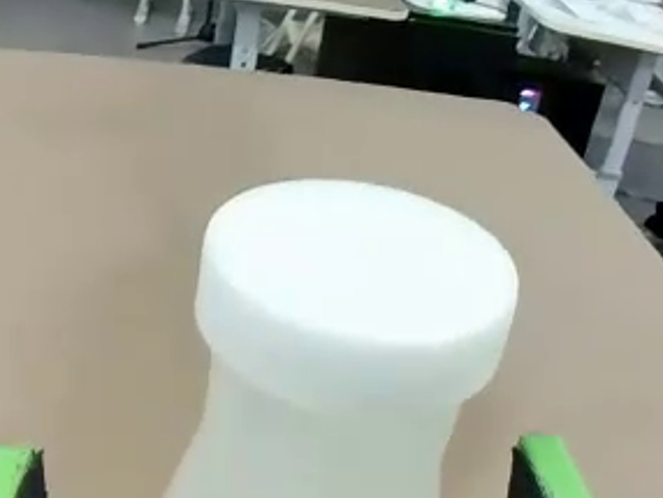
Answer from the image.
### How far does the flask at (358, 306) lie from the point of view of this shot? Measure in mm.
Its depth is about 117 millimetres.

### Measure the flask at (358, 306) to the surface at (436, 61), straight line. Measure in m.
Somewhere around 1.699 metres.

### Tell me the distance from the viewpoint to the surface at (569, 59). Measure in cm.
Its depth is about 272.2 centimetres.

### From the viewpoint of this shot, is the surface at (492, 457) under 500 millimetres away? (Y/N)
Y.

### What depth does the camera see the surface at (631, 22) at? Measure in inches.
Maybe 71.3 inches.

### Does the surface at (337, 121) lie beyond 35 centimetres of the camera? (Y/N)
Y.

